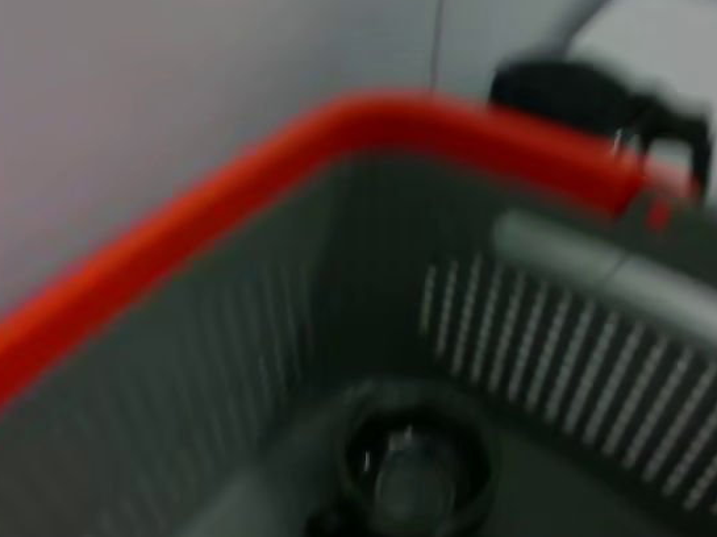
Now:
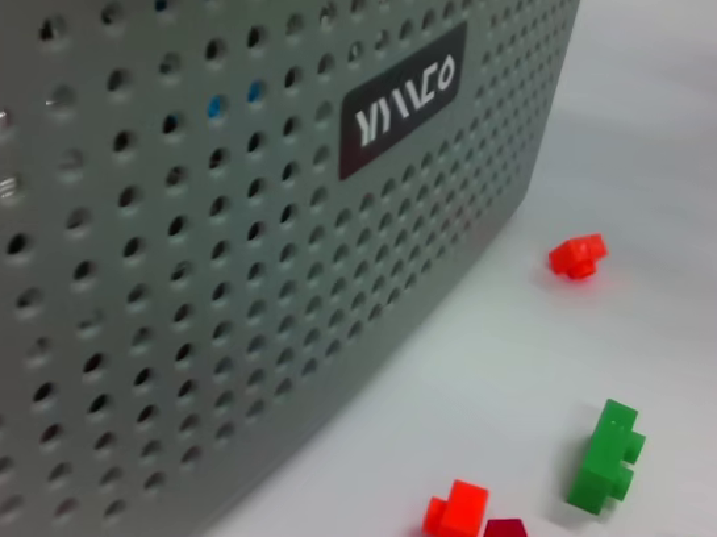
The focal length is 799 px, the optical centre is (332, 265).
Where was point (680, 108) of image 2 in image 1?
out of view
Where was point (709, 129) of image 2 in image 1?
out of view
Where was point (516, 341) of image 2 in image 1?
out of view
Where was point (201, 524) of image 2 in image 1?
out of view
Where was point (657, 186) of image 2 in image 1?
out of view
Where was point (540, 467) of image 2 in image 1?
out of view
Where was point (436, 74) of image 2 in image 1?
out of view
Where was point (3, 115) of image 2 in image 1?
out of view
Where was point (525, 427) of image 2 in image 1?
out of view
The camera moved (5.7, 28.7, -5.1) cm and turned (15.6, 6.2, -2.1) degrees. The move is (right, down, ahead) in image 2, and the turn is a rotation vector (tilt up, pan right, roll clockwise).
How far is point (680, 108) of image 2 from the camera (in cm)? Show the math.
Match in image 1: out of view, so can't triangulate
Estimated depth ~ 47.8 cm
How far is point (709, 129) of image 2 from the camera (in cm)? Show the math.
Match in image 1: out of view, so can't triangulate
Estimated depth ~ 45.7 cm
